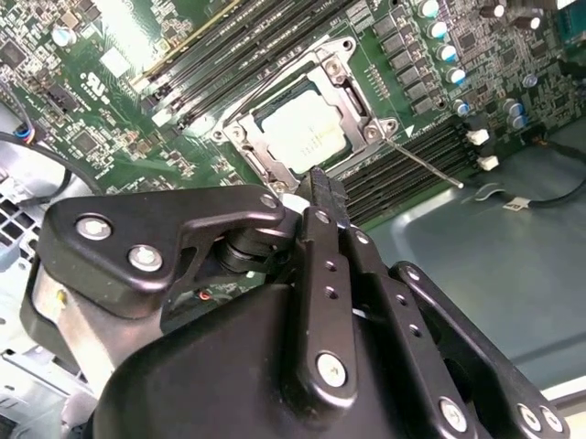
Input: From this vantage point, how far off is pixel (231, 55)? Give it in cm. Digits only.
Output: 20.3
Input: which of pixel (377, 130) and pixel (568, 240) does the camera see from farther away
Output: pixel (377, 130)
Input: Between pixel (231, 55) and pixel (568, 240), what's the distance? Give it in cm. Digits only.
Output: 20.1
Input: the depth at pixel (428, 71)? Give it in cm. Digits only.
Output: 21.0
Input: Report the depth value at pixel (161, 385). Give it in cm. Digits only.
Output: 5.4
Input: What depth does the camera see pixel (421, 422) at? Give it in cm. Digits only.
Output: 6.3
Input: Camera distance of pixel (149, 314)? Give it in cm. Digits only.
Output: 7.3
